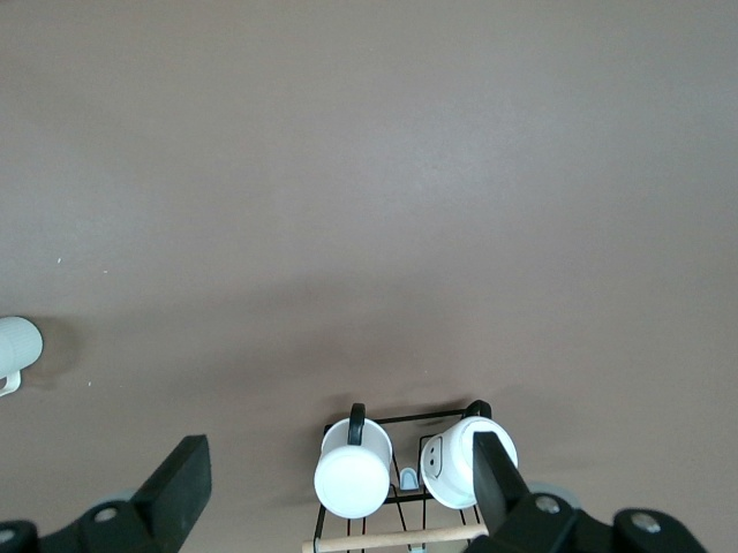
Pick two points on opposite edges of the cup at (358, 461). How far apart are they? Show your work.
Real size ~ 7.9 cm
Edge pixels: (321, 455), (388, 466)
Size in the image = sqrt((388 - 321)**2 + (466 - 455)**2) = 68 px
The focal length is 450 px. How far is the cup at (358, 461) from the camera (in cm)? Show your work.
Depth = focal length * real size / size in the image = 450 * 7.9 / 68 = 52.3 cm
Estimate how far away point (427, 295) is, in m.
0.631
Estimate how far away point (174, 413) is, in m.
0.666
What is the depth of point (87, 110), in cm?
60.1
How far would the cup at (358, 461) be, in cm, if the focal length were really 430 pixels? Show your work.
Depth = focal length * real size / size in the image = 430 * 7.9 / 68 = 50.0 cm
